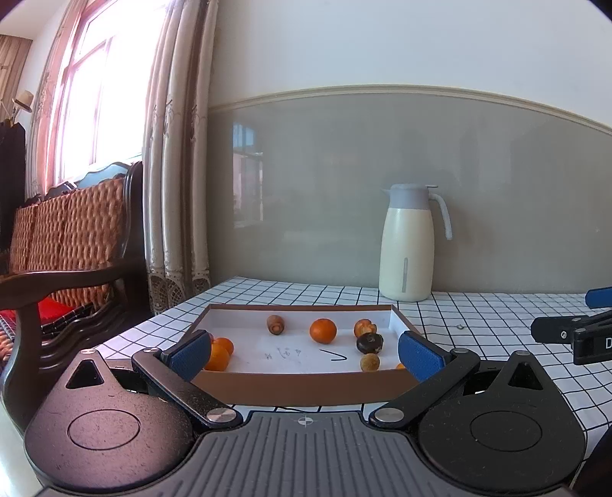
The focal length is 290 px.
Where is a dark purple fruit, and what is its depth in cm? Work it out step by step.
Pixel: (370, 342)
Endpoints: (356, 343), (383, 343)
Size in pixels = 383 - 356 = 27 px
Real size: about 4.0 cm
Depth = focal length * real size / size in pixels = 290 * 4.0 / 27 = 43.0 cm
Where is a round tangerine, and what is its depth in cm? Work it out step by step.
Pixel: (324, 330)
Endpoints: (309, 327), (335, 334)
Size in pixels = sqrt((335 - 309)^2 + (334 - 327)^2) = 27 px
Real size: about 4.2 cm
Depth = focal length * real size / size in pixels = 290 * 4.2 / 27 = 45.1 cm
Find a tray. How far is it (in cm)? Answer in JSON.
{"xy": [313, 364], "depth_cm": 38.5}
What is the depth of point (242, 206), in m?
0.846
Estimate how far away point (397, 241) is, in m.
0.630
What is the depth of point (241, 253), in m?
0.872
